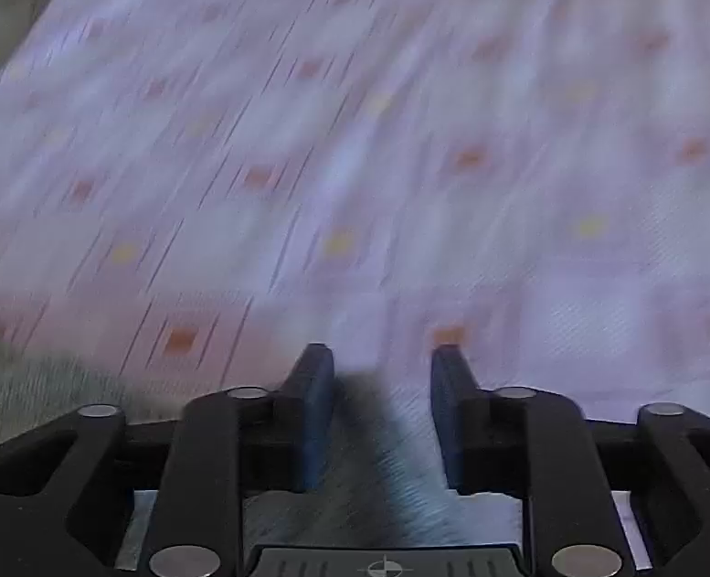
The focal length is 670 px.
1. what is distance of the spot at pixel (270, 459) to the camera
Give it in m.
about 0.093 m
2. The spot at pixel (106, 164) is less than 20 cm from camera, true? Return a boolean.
false
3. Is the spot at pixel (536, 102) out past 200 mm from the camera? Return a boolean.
true
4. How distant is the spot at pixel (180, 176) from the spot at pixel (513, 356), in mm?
about 175 mm
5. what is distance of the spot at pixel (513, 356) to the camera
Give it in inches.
about 8.4 in
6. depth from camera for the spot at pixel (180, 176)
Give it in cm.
about 30.4 cm
